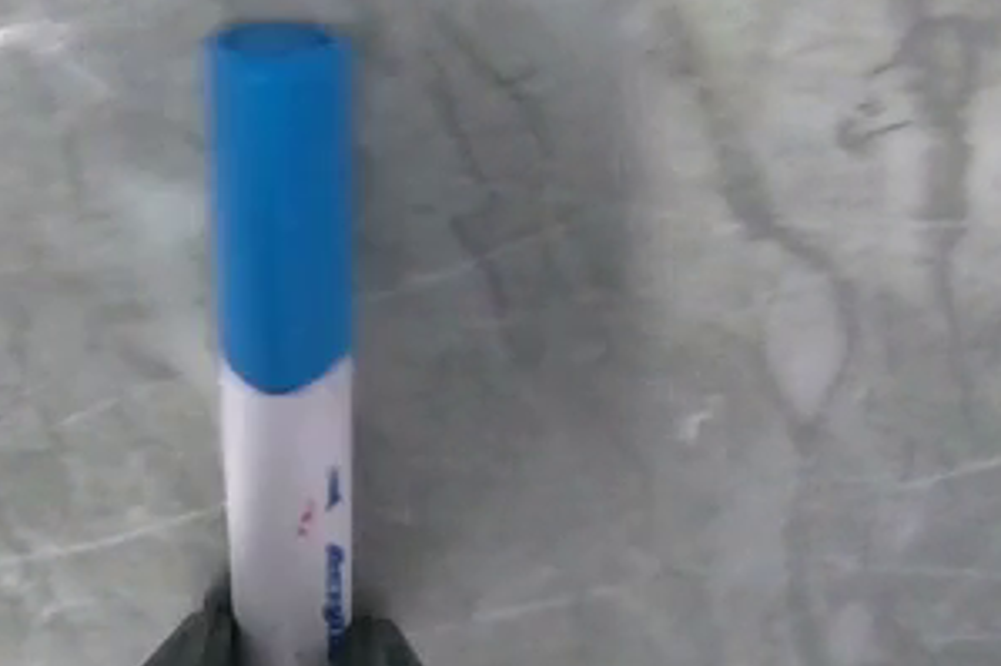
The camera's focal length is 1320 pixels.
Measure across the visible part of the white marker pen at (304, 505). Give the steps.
Real size ≈ 1.2 cm
Edge pixels: (230, 508), (350, 504)
Size in pixels = √((350 - 230)² + (508 - 504)²) = 120 px
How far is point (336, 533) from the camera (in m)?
0.135
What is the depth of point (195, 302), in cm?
12.7
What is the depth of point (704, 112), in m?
0.116
